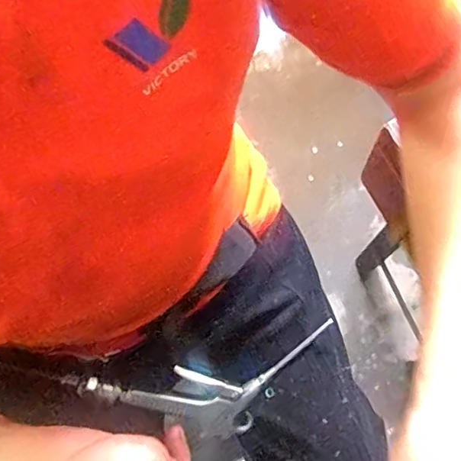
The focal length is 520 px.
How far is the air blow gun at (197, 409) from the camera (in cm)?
48.9
